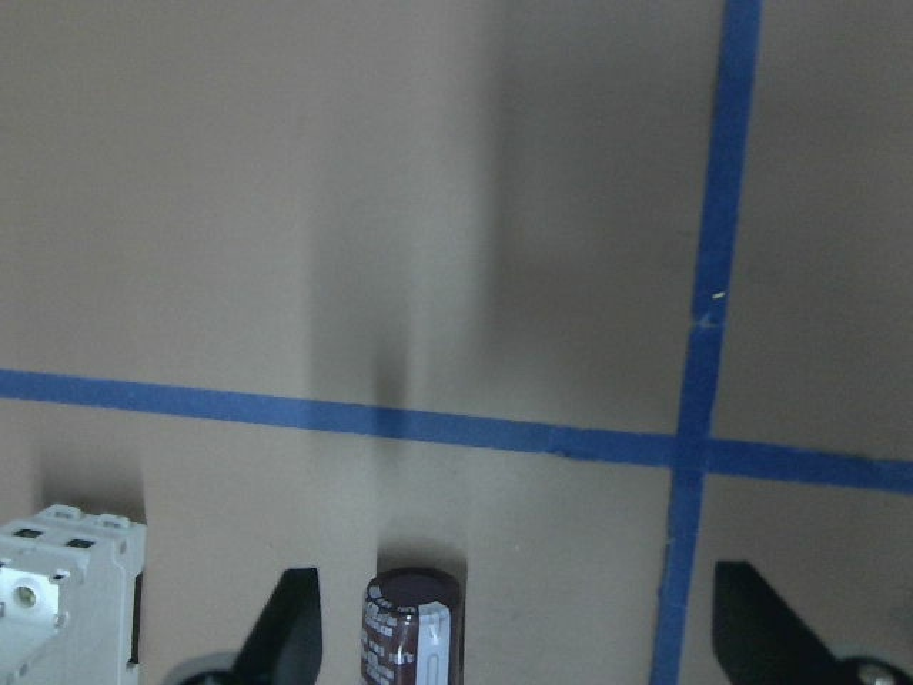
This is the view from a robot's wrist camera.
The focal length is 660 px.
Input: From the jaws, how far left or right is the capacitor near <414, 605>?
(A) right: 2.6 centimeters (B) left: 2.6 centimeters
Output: B
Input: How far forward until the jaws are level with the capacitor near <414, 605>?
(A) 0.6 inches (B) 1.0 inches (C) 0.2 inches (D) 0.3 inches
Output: B
